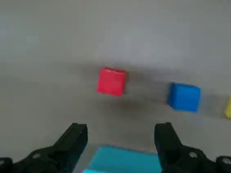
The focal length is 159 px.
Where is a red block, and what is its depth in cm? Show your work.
Location: (111, 82)
Endpoints: (109, 94), (114, 69)
Span in pixels = √((114 - 109)² + (94 - 69)²) = 25 px
Actual span ≈ 5.2 cm
Depth = focal length × actual span / span in pixels = 159 × 5.2 / 25 = 33.1 cm
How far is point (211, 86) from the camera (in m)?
0.357
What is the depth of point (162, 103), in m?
0.366
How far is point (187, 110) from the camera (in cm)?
31.8
